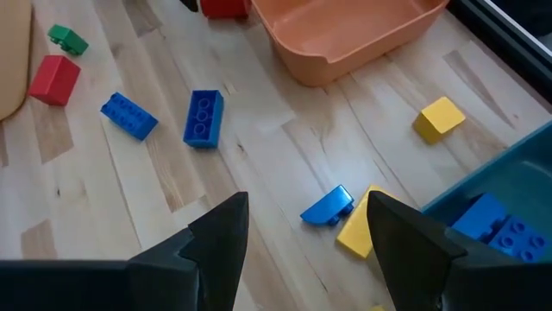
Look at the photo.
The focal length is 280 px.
If the yellow cube at pixel (442, 117) rolls and bumps the red block at pixel (54, 81), does the red block at pixel (54, 81) get pushed left or right as the camera sees it?
Answer: left
With x increasing to the right across the image, is the x-coordinate of the yellow cube at pixel (442, 117) less than that of the red block at pixel (54, 81)?
Answer: no
With respect to the blue block at pixel (133, 119), does a leftward slide of the gripper in the camera image move it toward it or away from it?
Answer: toward it
Which answer, left or right, is the mistaken side of the gripper where the blue block at pixel (133, 119) sits in the camera view?
Answer: right
